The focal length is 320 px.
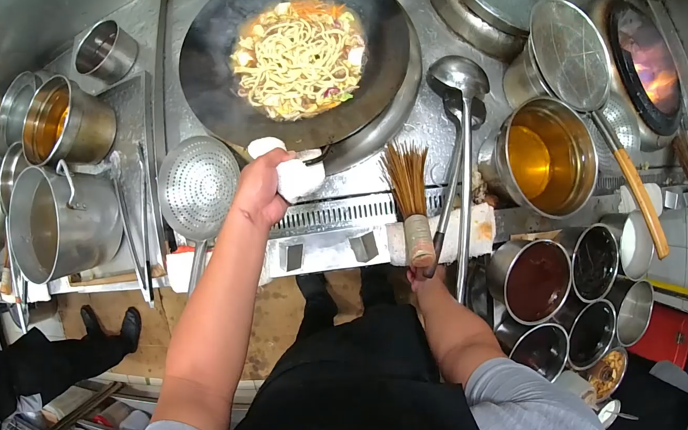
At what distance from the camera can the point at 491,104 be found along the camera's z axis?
2.398ft

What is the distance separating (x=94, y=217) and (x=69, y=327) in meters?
1.503

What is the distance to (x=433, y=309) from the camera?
0.594m

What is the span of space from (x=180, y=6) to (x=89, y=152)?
517 mm

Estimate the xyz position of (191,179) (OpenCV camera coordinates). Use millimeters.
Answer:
(-376, -92, 729)

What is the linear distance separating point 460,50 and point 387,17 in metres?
0.303

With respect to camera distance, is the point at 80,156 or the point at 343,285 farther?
the point at 343,285

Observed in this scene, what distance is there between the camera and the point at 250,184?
1.424 feet

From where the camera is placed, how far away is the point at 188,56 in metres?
0.535

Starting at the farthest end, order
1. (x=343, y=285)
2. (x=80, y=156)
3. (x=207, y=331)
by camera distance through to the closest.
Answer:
(x=343, y=285), (x=80, y=156), (x=207, y=331)

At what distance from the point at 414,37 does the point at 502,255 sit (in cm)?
52.0

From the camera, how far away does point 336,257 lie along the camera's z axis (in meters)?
0.670

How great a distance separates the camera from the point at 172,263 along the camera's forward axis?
0.663 metres

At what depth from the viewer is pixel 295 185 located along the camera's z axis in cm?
47.5

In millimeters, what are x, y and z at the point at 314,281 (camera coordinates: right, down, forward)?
(-136, 312, 1481)

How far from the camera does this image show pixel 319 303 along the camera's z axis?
4.410 ft

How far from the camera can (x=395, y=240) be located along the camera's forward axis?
66.5 centimetres

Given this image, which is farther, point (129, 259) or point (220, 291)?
point (129, 259)

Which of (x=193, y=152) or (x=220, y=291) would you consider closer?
(x=220, y=291)

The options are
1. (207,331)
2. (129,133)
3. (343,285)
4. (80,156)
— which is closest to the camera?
(207,331)

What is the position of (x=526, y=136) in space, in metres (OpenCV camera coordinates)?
(0.417, -0.182, 0.633)

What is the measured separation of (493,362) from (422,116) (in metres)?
0.574

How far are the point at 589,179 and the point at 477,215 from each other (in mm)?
276
